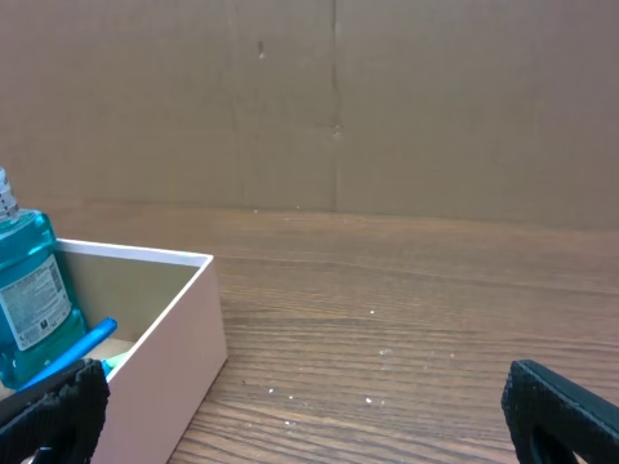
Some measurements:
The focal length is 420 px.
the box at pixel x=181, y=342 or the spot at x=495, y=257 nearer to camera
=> the box at pixel x=181, y=342
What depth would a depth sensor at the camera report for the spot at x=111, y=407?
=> 21.0 cm
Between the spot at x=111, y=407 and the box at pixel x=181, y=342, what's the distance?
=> 7.0 cm
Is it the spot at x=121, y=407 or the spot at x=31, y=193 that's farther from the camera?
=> the spot at x=31, y=193
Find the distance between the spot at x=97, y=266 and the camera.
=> 34.6 cm
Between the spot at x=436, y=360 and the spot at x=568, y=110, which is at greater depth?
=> the spot at x=568, y=110
